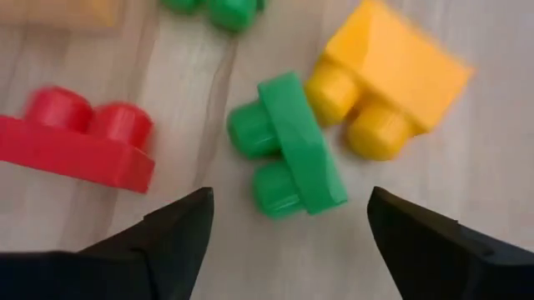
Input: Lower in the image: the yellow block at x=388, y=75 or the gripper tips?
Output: The gripper tips.
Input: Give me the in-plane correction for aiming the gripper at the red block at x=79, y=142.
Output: Left by 9.0 centimeters, then up by 2.0 centimeters.
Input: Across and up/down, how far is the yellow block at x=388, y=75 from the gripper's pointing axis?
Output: Right by 4.4 centimeters, then up by 4.5 centimeters.
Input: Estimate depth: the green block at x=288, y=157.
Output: 11.7 centimeters.
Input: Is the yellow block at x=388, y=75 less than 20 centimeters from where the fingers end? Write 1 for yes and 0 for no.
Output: 1
